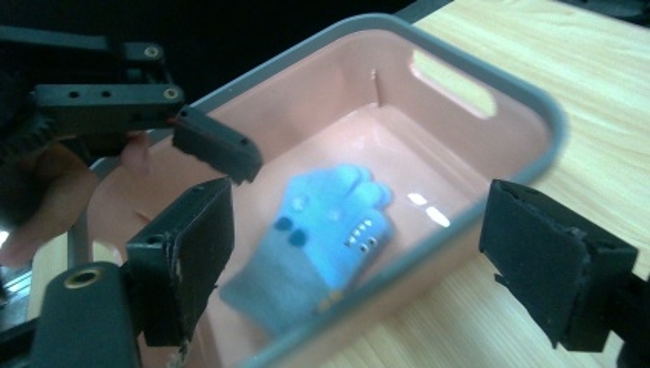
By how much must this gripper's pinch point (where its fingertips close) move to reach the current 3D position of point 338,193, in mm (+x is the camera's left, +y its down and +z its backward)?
(-1, 1, -135)

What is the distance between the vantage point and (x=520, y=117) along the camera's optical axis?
18.5 centimetres

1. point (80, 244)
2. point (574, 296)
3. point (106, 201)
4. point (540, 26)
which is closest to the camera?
point (574, 296)

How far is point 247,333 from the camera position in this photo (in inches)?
8.93

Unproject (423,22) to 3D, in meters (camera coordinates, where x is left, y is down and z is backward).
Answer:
(-0.117, -0.190, -0.390)

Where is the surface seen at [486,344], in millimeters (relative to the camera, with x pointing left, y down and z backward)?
(-93, 92, -190)

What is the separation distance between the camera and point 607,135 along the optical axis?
246mm

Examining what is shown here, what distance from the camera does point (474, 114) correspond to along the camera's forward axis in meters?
0.221

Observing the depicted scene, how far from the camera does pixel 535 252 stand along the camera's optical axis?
0.249 feet

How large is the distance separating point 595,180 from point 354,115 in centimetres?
19.4

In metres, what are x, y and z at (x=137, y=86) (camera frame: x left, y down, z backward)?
(0.076, -0.039, -0.134)

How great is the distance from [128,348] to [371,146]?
0.868ft

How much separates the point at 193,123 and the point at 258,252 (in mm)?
115

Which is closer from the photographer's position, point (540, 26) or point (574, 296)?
point (574, 296)

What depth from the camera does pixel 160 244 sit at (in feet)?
0.205

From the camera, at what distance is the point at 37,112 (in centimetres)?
11.8

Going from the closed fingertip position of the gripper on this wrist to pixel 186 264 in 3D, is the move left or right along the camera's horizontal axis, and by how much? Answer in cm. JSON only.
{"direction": "left", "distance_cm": 3.7}

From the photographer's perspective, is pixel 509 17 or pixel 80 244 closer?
pixel 80 244

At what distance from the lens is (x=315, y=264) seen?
8.57 inches

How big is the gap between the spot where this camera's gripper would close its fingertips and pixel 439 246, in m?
0.057

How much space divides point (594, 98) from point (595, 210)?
108 millimetres

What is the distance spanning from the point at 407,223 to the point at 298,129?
0.432ft

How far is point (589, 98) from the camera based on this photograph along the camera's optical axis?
269mm

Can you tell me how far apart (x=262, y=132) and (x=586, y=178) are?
248 millimetres

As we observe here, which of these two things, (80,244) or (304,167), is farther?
(304,167)

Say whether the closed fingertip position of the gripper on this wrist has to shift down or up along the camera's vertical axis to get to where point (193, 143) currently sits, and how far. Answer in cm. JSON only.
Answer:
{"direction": "up", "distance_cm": 2.4}

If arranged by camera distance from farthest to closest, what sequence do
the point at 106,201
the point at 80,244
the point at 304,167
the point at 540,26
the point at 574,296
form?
the point at 540,26 > the point at 304,167 > the point at 106,201 > the point at 80,244 > the point at 574,296
